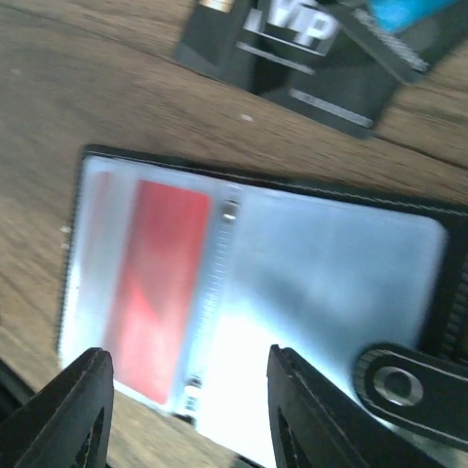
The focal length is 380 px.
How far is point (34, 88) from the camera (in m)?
0.196
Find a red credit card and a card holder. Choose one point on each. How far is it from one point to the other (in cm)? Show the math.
Red credit card: at (149, 314), depth ≈ 15.4 cm
Card holder: at (201, 265), depth ≈ 14.3 cm
Gap across the image ≈ 2.9 cm
Depth gap = 15.4 − 14.3 = 1.1 cm
Straight-line distance = √(gap across the image² + depth gap²) = √(2.9² + 1.1²) = 3.1 cm
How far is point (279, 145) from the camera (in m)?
0.135
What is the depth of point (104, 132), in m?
0.174
